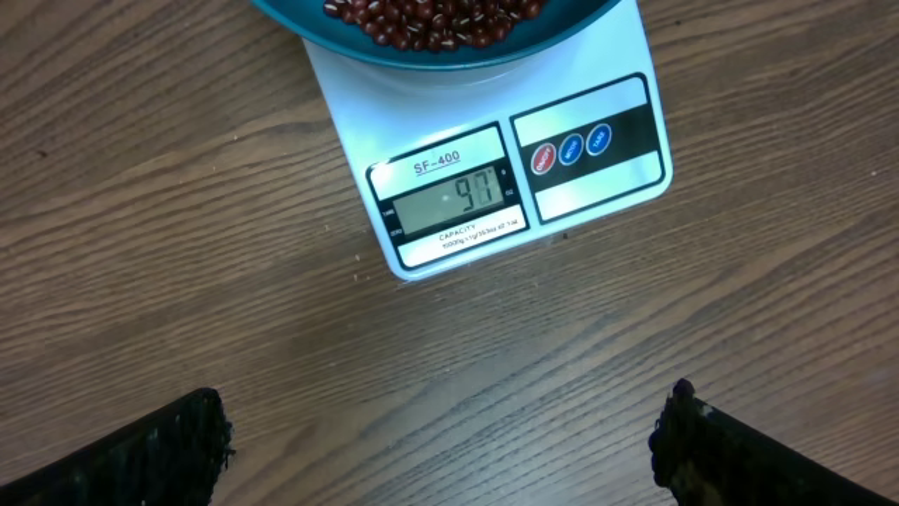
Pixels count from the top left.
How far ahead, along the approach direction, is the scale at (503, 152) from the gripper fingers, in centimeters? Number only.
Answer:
14.9
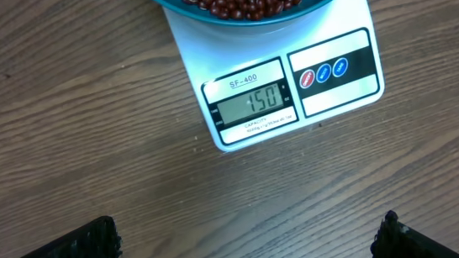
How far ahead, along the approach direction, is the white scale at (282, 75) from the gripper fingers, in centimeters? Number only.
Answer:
15.1
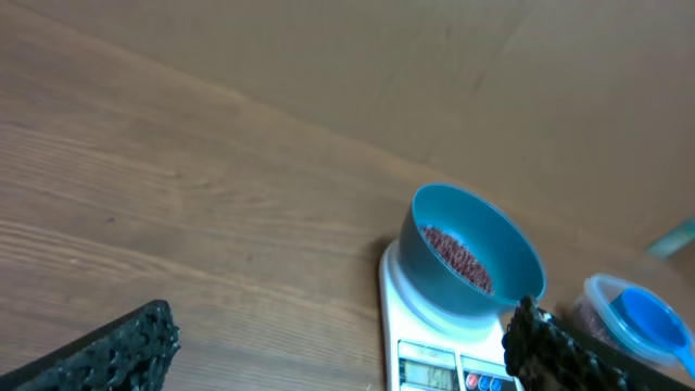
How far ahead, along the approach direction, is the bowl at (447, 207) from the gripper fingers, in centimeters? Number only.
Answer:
33.4
